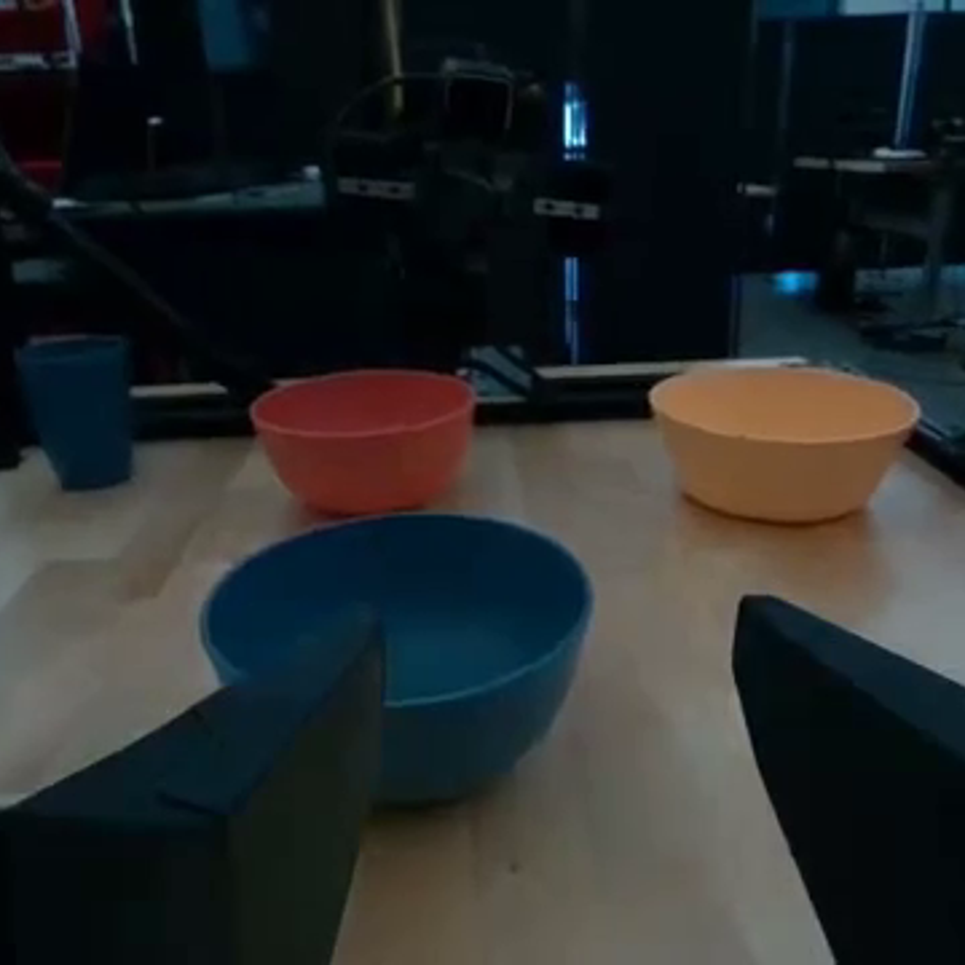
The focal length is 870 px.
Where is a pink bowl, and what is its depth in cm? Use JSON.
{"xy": [379, 440], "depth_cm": 53.3}
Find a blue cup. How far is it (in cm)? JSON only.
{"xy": [76, 379], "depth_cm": 61.6}
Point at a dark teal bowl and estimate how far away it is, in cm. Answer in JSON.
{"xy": [475, 588], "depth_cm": 39.5}
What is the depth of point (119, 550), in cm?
55.2
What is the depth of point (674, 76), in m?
2.614
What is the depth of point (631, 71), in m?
2.607
